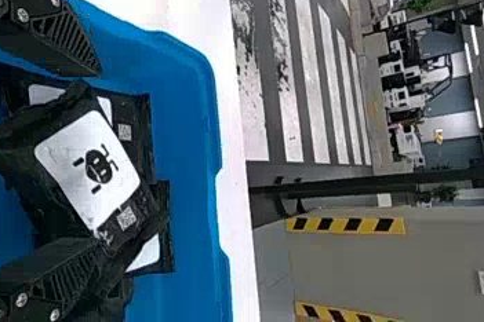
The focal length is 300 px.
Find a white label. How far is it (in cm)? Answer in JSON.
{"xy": [80, 154], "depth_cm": 19.2}
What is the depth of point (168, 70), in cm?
29.9
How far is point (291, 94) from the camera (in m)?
2.842
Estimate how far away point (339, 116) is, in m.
4.203
